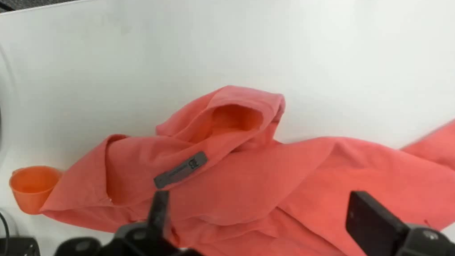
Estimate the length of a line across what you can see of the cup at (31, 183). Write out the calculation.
True size: about 5.8 cm
Edge pixels: (18, 206), (41, 166)
Apparent size = sqrt((41 - 18)^2 + (206 - 166)^2) = 46 px
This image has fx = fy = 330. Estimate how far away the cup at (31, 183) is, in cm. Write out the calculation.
Distance from the camera = focal length * true size / apparent size = 330 * 5.8 / 46 = 41.6 cm
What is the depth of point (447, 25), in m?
0.33
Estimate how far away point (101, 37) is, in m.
0.37
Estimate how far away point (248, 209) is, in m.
0.35
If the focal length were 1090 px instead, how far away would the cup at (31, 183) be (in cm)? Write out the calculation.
Distance from the camera = focal length * true size / apparent size = 1090 * 5.8 / 46 = 137.4 cm
